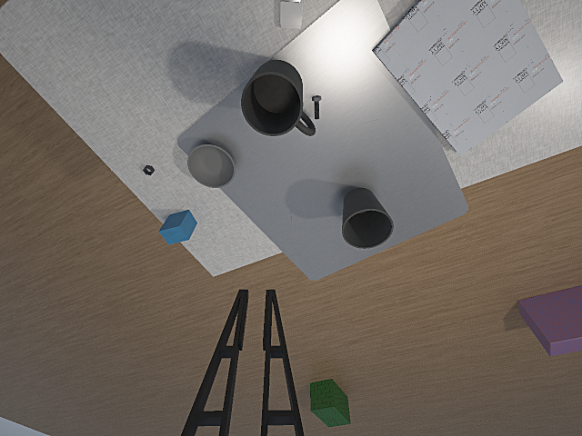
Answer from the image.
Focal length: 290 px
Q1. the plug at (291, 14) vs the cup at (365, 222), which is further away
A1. cup

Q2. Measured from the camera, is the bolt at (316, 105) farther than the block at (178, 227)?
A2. nope

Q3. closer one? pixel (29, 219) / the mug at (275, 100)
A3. mug at (275, 100)

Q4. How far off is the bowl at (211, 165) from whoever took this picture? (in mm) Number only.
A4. 517

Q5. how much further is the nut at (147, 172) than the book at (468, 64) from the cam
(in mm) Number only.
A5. 132

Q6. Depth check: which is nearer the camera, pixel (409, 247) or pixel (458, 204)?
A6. pixel (458, 204)

